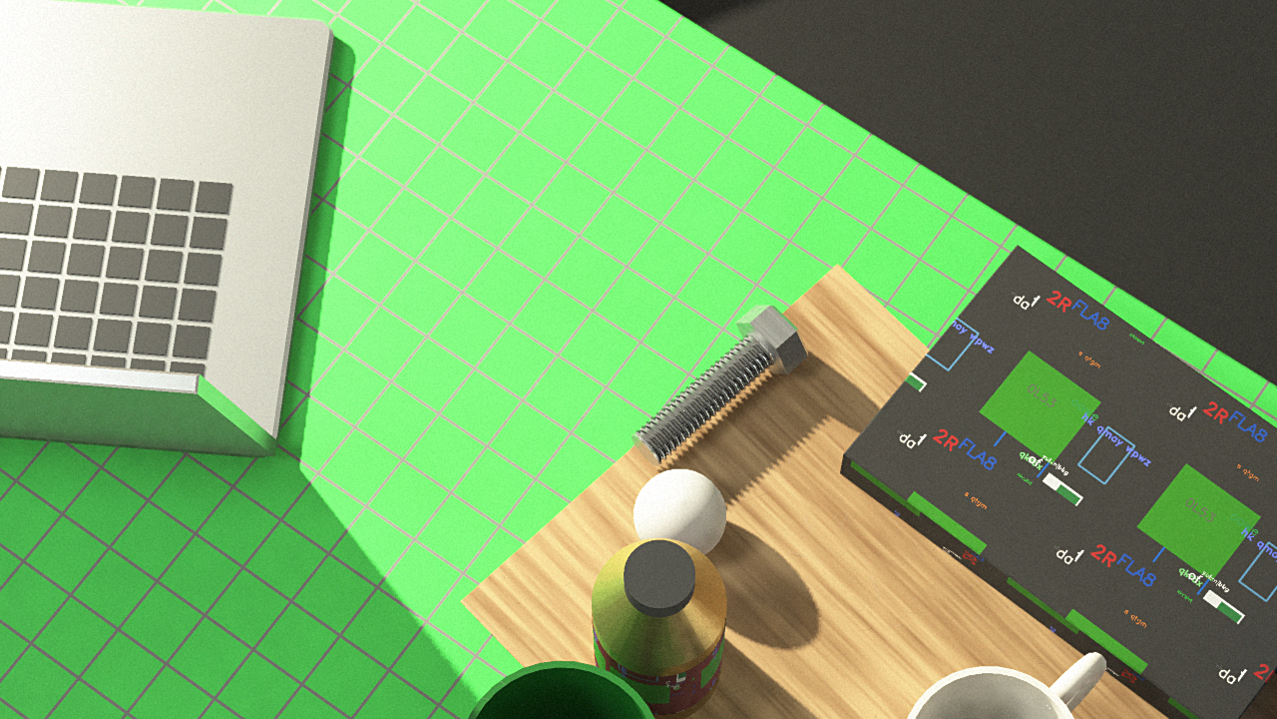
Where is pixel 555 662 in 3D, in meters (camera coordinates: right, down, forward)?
(-0.035, 0.127, 1.207)

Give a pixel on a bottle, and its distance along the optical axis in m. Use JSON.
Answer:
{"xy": [661, 624], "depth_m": 1.208}

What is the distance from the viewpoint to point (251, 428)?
1.279 meters

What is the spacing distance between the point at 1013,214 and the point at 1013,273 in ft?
2.940

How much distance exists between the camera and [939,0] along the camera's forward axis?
7.603ft

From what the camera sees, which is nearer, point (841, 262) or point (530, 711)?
point (530, 711)

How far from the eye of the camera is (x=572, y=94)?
143.0cm

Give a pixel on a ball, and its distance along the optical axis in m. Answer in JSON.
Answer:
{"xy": [681, 509], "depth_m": 1.302}

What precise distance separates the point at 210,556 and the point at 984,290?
1.263 ft

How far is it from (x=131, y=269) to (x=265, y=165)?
83mm

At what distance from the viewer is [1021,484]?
1.321 metres

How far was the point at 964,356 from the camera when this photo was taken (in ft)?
4.412

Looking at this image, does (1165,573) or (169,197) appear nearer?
(1165,573)

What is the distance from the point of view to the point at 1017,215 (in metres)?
2.246

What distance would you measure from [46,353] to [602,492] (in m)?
0.273

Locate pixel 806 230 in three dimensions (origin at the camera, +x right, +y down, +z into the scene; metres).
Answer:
(0.082, -0.063, 1.402)

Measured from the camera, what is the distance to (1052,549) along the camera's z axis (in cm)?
130.9

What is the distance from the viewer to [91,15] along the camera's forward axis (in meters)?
1.434

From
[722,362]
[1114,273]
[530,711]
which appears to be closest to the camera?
[530,711]
